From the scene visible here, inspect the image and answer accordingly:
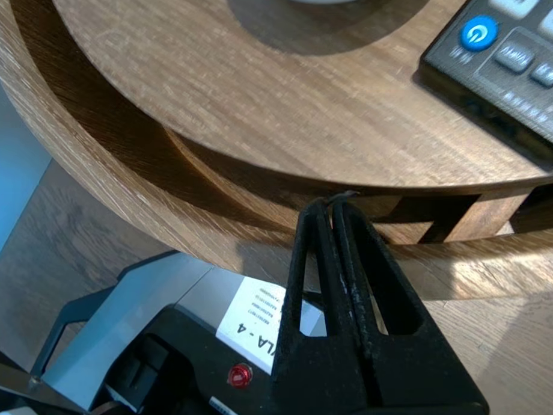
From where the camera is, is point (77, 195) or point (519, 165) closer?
point (519, 165)

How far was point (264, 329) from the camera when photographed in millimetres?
501

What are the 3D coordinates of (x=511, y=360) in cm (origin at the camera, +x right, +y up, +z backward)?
(39.5, -25.7, -64.0)

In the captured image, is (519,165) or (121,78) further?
(121,78)

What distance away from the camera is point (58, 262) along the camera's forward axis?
0.95m

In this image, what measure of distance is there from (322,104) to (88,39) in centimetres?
11.1

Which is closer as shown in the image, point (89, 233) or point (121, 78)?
point (121, 78)

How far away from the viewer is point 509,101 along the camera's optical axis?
0.11 metres

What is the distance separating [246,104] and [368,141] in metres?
0.05

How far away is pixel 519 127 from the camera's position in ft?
0.35

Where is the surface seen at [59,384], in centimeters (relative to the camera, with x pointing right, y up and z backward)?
(-33.3, -27.2, -57.7)

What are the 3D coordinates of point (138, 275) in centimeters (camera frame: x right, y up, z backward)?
(-20.6, -10.2, -57.1)

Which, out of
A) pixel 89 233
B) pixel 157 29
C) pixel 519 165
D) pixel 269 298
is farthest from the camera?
pixel 89 233

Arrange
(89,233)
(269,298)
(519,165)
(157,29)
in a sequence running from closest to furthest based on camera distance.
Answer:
(519,165)
(157,29)
(269,298)
(89,233)

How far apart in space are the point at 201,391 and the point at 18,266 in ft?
2.45

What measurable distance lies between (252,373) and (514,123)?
47.3 centimetres

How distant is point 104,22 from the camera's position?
167 mm

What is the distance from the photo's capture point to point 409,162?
0.13 m

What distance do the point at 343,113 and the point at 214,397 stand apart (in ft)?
1.60

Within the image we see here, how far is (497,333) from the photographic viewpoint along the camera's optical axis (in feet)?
2.14

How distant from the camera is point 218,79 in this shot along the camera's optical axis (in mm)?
150

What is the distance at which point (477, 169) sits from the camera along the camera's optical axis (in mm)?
120

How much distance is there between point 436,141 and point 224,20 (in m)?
0.09
